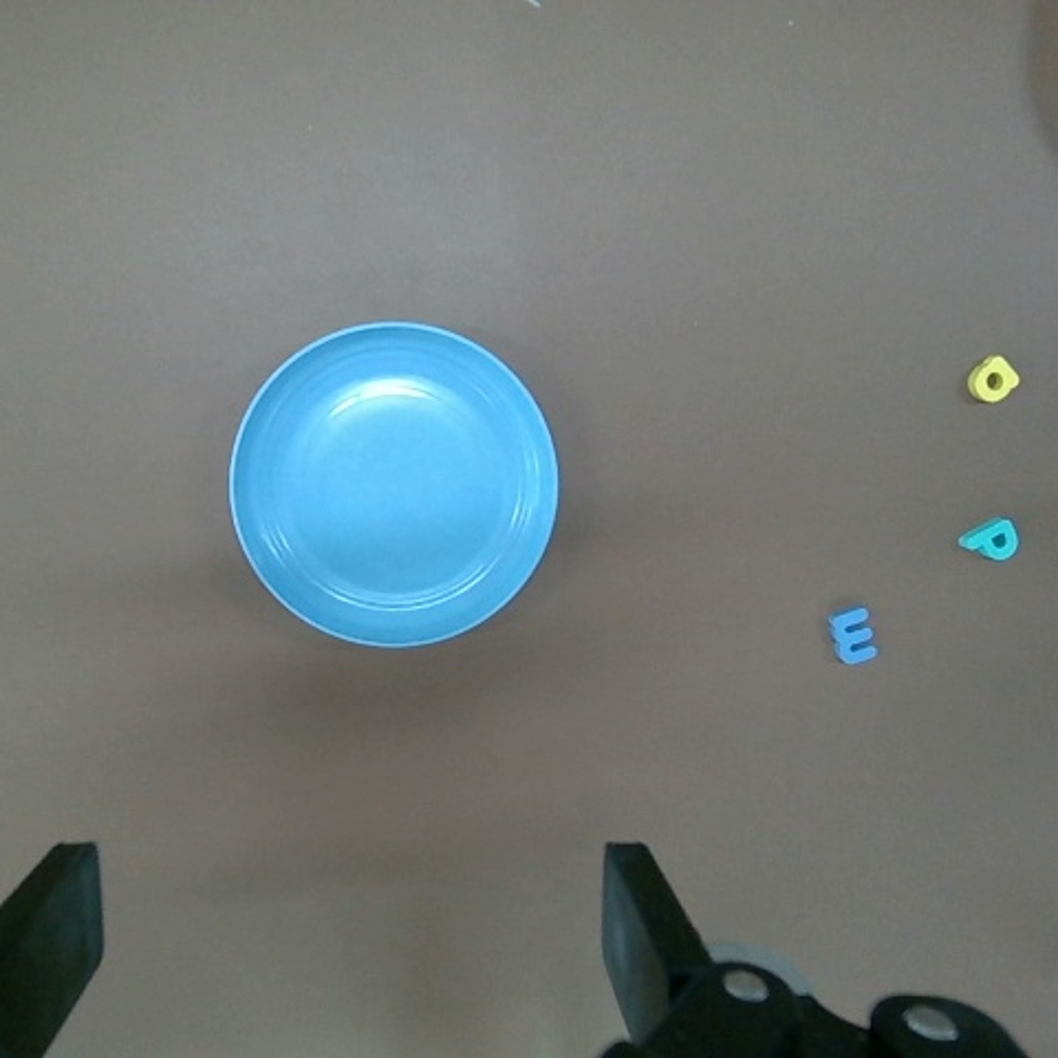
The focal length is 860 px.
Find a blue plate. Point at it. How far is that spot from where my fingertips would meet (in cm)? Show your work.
Where the fingertips would meet: at (354, 861), depth ≈ 16.4 cm
Blue plate: at (393, 468), depth ≈ 53.2 cm
Forward = object depth - fingertip depth = 53.2 - 16.4 = 36.8 cm
Right of the fingertips ≈ 0.1 cm
Down from the fingertips ≈ -10.6 cm
Straight-line distance = √(forward² + right² + down²) = √(36.8² + 0.1² + (-10.6)²) = 38.3 cm
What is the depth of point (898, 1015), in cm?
9.7
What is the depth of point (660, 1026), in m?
0.10
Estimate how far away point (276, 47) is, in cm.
49.0
